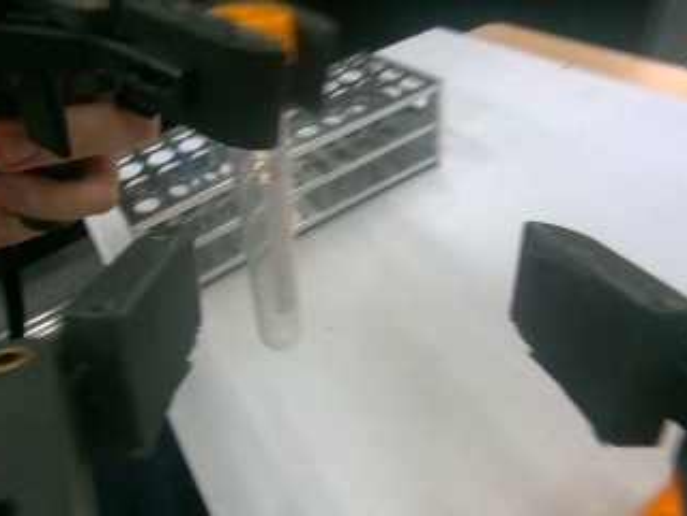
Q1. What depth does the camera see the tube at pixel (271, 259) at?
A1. Its depth is about 13.1 cm.

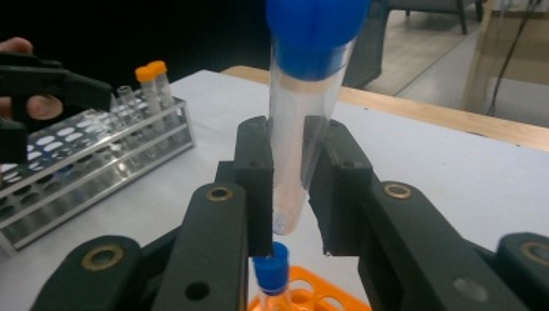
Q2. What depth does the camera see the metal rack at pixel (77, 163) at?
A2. Its depth is about 35.6 cm.

